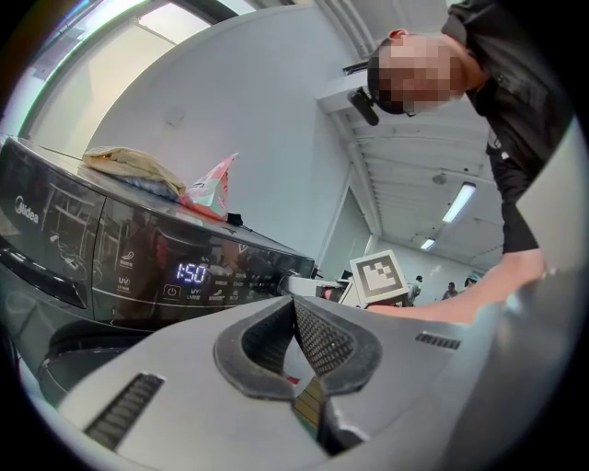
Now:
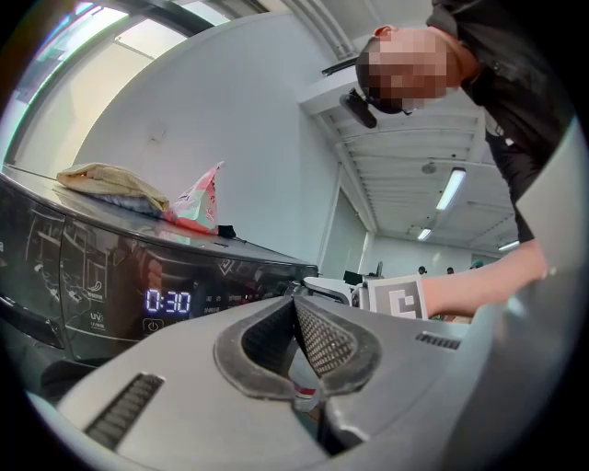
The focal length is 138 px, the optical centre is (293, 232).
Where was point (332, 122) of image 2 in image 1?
[348, 122]
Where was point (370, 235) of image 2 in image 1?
[374, 238]
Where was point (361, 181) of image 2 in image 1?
[370, 183]
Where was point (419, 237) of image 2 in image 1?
[422, 247]
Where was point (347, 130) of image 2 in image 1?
[361, 130]
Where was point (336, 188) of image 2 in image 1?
[345, 187]
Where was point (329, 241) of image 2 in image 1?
[332, 239]
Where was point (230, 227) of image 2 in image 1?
[238, 216]
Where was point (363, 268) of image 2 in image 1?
hidden
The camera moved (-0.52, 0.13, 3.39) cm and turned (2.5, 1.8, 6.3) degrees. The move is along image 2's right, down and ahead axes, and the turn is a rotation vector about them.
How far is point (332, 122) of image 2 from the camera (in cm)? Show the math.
Same point in image 1: (348, 122)
Lens distortion: too large to triangulate
Estimated depth ≈ 160.9 cm
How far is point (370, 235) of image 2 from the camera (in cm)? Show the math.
Same point in image 1: (374, 238)
Lens distortion: too large to triangulate
Estimated depth ≈ 453.7 cm
